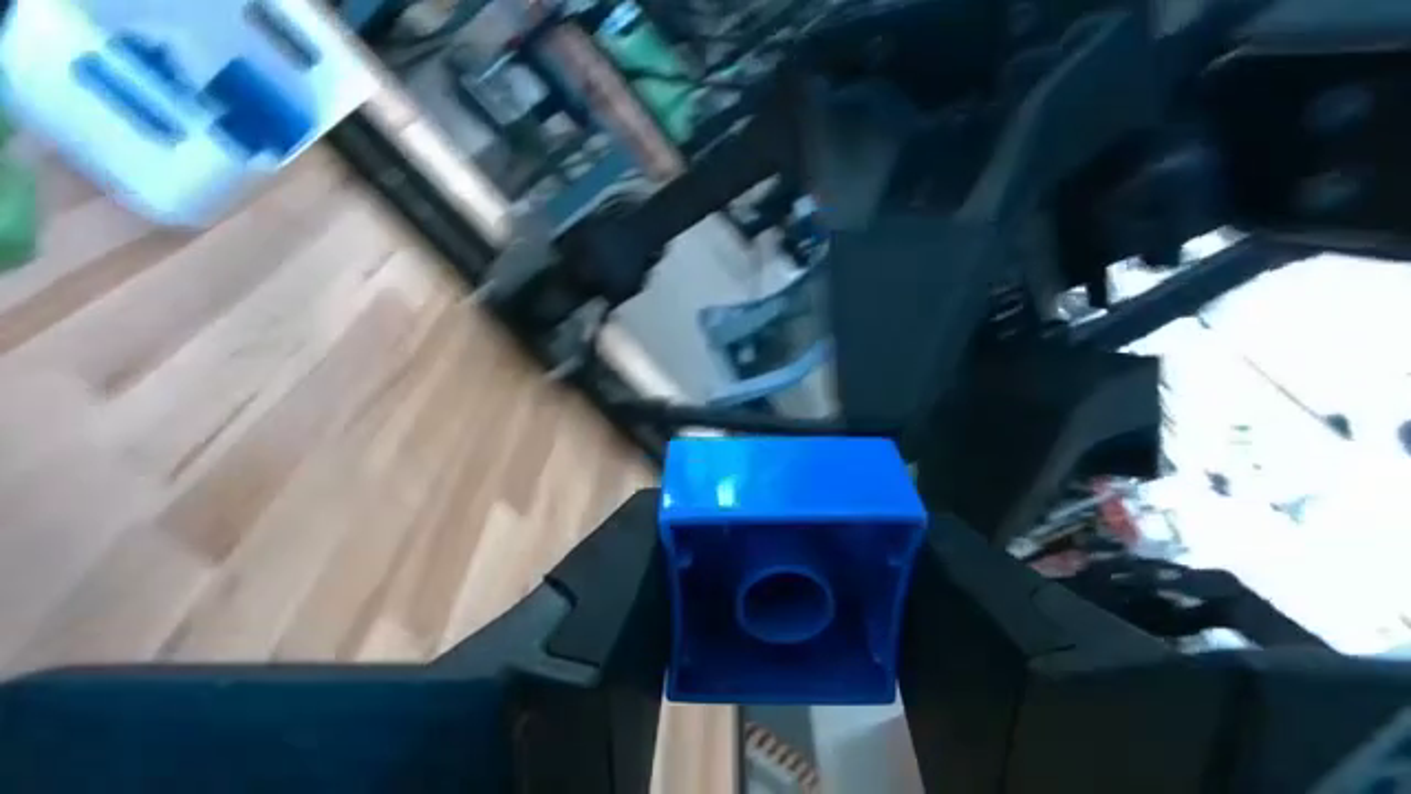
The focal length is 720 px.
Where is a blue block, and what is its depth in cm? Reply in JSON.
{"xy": [788, 559], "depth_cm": 9.0}
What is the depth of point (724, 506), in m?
0.089
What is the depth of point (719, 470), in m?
0.097
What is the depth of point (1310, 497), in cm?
300.9
